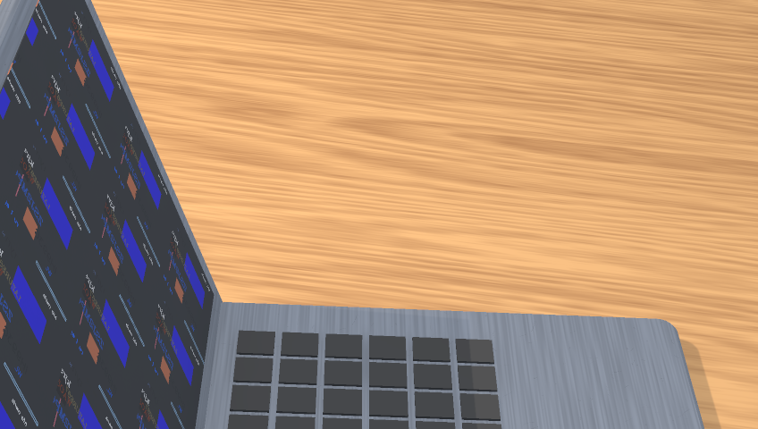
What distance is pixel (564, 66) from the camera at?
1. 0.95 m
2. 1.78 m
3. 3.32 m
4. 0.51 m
1
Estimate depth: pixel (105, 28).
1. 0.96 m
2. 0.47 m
1
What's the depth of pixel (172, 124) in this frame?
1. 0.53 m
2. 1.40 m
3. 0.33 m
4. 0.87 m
4
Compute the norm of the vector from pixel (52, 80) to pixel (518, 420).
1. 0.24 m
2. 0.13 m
1
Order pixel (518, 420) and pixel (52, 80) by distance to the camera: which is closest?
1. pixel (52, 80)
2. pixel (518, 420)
1
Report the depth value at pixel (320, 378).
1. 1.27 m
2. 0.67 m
2
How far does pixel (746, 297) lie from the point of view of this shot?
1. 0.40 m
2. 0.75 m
2
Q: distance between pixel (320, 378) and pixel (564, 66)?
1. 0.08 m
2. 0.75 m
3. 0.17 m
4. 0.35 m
4
